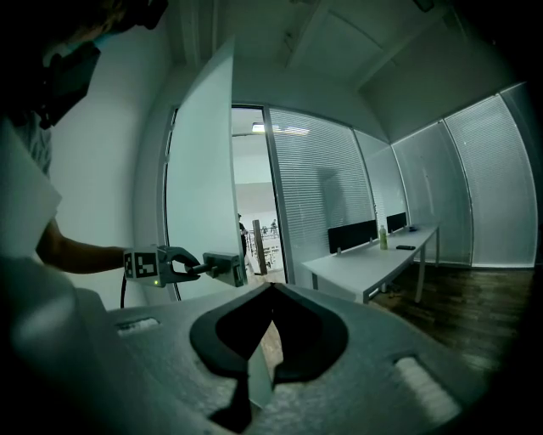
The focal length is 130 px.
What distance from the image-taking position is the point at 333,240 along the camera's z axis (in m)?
1.09

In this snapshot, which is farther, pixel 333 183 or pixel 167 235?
pixel 333 183

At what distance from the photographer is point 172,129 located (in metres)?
0.82

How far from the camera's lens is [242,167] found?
2.83m

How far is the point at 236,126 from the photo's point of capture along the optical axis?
2.49m

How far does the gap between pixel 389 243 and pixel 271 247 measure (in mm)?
2417

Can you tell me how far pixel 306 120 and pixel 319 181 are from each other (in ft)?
2.48

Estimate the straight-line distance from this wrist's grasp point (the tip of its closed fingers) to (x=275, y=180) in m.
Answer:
1.00

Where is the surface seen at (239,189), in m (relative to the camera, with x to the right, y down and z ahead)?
(-0.783, -0.635, 2.913)

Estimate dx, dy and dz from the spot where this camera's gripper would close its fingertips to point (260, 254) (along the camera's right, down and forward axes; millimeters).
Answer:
(-280, 785, 2657)

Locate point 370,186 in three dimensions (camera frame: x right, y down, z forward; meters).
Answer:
(1.236, -0.386, 1.367)

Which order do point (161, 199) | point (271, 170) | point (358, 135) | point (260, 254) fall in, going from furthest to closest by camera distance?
point (260, 254) > point (358, 135) > point (271, 170) > point (161, 199)

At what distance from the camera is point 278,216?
1032 millimetres

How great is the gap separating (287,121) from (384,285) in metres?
2.34

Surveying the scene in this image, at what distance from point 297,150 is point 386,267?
1.18 m

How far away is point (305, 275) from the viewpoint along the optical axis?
1038 millimetres

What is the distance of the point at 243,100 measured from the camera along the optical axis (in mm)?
1027

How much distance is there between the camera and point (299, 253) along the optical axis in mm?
1042

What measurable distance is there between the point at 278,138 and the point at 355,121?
1.42m

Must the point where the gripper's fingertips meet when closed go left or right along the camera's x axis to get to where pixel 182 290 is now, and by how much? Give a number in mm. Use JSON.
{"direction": "left", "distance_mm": 680}

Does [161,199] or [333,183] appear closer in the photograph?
[161,199]

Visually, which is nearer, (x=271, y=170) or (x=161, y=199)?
(x=161, y=199)

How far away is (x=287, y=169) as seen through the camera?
1089 millimetres

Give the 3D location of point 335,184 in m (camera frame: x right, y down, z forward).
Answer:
(0.649, -0.333, 1.224)

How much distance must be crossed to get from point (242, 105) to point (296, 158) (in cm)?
79.3

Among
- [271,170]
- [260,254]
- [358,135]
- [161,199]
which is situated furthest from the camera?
[260,254]

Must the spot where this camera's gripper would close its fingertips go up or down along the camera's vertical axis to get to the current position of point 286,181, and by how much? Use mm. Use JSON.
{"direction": "up", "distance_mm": 360}
